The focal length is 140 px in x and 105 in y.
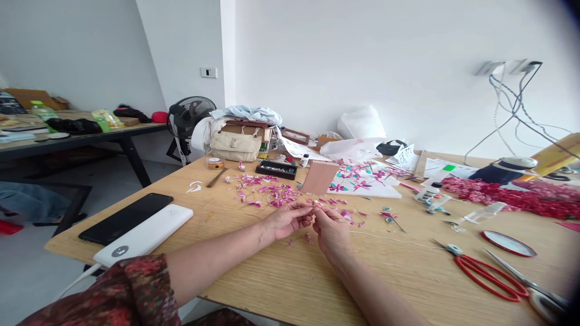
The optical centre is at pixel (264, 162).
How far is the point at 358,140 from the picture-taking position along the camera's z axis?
747 mm

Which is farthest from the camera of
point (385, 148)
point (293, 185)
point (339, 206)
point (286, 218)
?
point (385, 148)

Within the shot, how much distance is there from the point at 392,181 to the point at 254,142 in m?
0.578

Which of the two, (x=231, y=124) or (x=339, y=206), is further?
(x=231, y=124)

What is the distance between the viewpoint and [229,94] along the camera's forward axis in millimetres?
1066

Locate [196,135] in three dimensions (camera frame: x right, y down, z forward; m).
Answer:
(-0.351, -0.184, 0.729)

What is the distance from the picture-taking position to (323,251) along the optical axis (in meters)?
0.262

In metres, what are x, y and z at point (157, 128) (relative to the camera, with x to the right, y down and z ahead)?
(-0.851, -0.352, 1.123)

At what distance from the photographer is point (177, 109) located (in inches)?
34.52

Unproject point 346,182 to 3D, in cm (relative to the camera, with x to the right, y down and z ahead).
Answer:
(28.4, 9.4, 49.6)

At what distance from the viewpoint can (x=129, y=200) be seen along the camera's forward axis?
38.1 centimetres

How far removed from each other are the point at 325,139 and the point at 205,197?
76.7cm

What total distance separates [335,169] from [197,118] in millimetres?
993

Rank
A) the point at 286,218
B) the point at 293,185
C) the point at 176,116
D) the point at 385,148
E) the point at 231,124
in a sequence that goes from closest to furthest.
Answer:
the point at 286,218 < the point at 293,185 < the point at 231,124 < the point at 176,116 < the point at 385,148

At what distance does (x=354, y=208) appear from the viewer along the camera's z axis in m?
0.422

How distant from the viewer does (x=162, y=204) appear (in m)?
0.380

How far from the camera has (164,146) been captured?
76.30 inches

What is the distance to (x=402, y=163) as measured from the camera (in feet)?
2.698

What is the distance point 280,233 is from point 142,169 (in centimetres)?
138.8

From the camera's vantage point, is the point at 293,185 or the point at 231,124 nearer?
the point at 293,185

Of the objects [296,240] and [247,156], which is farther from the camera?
[247,156]

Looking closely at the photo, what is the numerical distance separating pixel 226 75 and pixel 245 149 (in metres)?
0.802

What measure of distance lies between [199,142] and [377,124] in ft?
3.854
